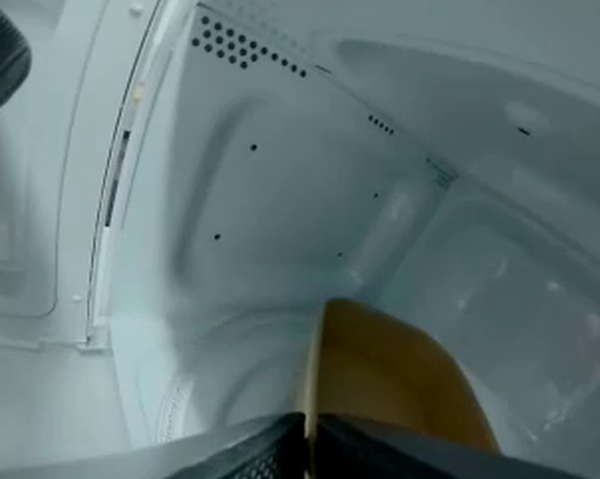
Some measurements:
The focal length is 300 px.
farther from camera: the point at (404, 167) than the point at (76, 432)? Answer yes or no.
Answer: Yes
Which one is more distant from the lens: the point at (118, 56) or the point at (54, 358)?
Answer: The point at (54, 358)
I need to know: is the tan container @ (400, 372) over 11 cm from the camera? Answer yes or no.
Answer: Yes
